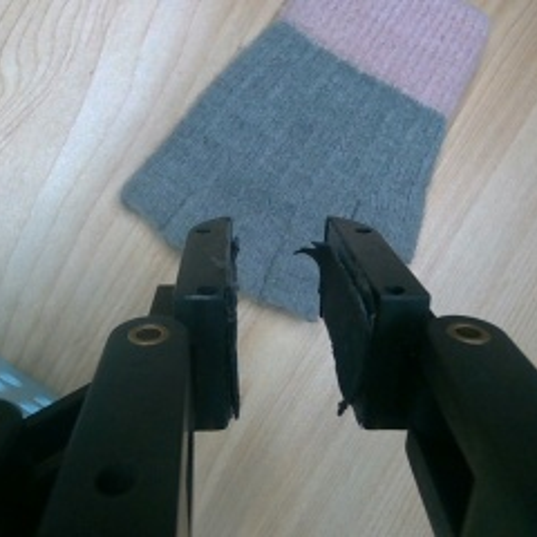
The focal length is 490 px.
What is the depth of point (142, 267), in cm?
19.5
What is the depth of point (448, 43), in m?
0.221
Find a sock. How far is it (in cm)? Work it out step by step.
Position in the image: (303, 142)
Endpoints: (240, 56), (422, 209)
Span in the image = √((422 - 240)² + (209 - 56)²) = 238 px
Real span ≈ 10.1 cm
Distance = focal length × real span / span in the image = 490 × 10.1 / 238 = 20.8 cm
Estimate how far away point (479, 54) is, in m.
0.222
